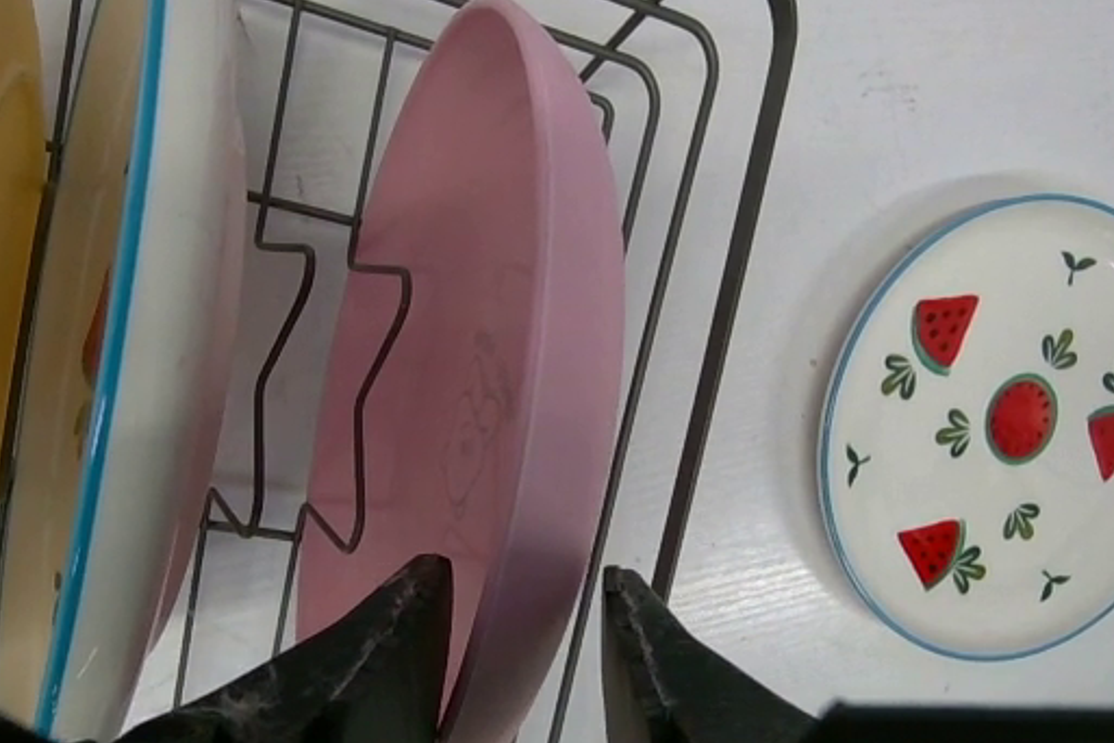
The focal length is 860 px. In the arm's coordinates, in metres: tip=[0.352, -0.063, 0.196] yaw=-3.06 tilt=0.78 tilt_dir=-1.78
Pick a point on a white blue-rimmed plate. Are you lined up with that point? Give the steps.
White blue-rimmed plate: at (155, 326)
Where the gripper would land if lowered vertically: (521, 581)
Error right in the image ≈ -0.053 m
Error up in the image ≈ 0.041 m
Image right, in the arm's axes = (cos(yaw), sin(yaw)) = (cos(-3.06), sin(-3.06)) = (-0.997, -0.082)
Image up, in the arm's axes = (-sin(yaw), cos(yaw)) = (0.082, -0.997)
Move = error right * image right + error up * image up = -0.053 * (-0.997, -0.082) + 0.041 * (0.082, -0.997) = (0.056, -0.037) m
New position = tip + move = (0.352, -0.063) + (0.056, -0.037) = (0.408, -0.100) m
Distance to move = sqrt(0.056^2 + (-0.037)^2) = 0.067 m
Lined up (within 0.02 m)? 0.067 >= 0.02, so no
